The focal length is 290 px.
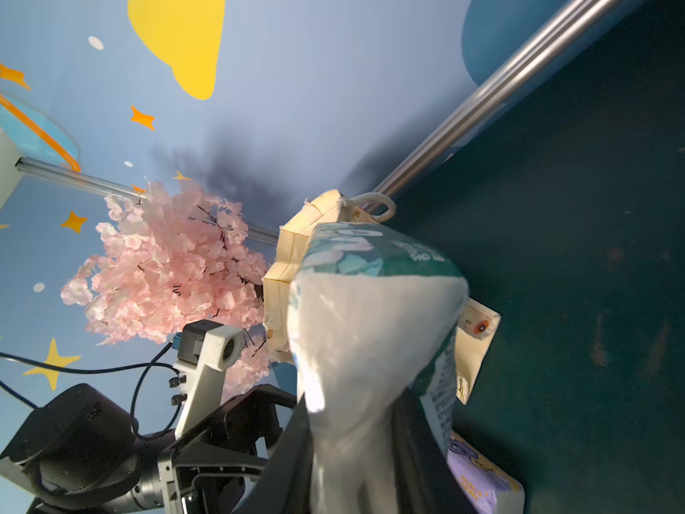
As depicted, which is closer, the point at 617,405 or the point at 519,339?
the point at 617,405

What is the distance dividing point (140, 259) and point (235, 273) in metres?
0.221

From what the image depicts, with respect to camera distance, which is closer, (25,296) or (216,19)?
(216,19)

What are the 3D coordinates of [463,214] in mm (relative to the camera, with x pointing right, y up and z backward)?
(229, 76, -538)

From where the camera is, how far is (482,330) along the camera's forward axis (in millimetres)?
438

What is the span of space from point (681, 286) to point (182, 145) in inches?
33.66

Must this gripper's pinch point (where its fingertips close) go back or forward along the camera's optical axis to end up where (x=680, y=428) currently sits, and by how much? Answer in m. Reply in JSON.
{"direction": "forward", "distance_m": 0.152}

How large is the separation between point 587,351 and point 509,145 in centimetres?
32.0

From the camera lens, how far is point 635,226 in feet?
1.005

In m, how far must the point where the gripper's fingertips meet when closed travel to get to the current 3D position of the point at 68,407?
0.283

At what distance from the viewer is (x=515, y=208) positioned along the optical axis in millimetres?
443

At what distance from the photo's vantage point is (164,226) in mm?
576

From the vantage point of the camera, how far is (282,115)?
575mm

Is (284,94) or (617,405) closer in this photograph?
(617,405)

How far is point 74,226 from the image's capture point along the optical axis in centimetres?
81.0

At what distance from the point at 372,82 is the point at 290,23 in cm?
15.4

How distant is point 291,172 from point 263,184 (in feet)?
0.341

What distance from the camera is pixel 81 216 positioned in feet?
2.701

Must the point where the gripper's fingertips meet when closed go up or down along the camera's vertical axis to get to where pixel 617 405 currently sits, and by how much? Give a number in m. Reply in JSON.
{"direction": "down", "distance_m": 0.091}

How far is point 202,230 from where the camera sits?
2.166 feet

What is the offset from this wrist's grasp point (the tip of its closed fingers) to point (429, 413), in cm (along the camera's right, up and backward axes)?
(2.6, 0.1, 0.4)

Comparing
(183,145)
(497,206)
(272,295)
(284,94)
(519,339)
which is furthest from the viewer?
(183,145)

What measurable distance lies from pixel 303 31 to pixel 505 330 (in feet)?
1.668

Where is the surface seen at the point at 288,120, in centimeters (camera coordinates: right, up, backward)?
(-11.1, 26.2, -58.5)

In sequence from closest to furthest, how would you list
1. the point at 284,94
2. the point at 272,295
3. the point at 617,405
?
the point at 617,405 < the point at 284,94 < the point at 272,295

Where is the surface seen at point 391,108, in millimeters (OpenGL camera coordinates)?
(92, 262, -533)

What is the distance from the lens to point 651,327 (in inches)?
10.95
